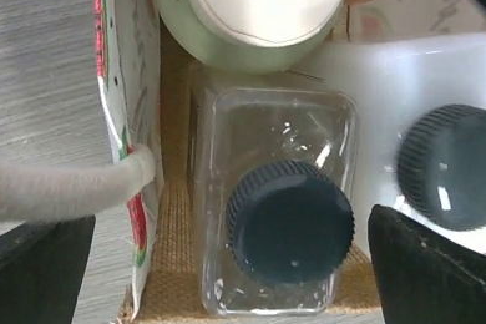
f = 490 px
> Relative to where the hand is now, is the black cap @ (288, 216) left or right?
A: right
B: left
A
